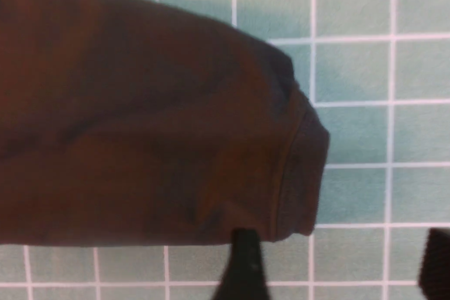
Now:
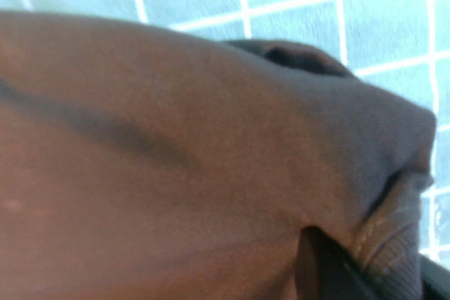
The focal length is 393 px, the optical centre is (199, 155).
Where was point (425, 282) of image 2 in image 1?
on the gripper
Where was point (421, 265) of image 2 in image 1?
on the gripper
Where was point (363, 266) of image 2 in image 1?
on the gripper
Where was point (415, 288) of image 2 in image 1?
on the gripper
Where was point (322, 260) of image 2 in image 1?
on the gripper
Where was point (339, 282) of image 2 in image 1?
on the gripper
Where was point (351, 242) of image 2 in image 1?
on the gripper
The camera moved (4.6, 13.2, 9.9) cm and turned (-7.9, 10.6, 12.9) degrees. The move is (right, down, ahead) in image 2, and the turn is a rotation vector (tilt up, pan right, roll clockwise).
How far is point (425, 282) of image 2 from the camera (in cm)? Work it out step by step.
Same point in image 1: it moves with the camera, so can't triangulate
Estimated depth ≈ 8.2 cm
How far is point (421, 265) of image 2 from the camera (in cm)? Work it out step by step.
Same point in image 1: it moves with the camera, so can't triangulate
Estimated depth ≈ 8.3 cm
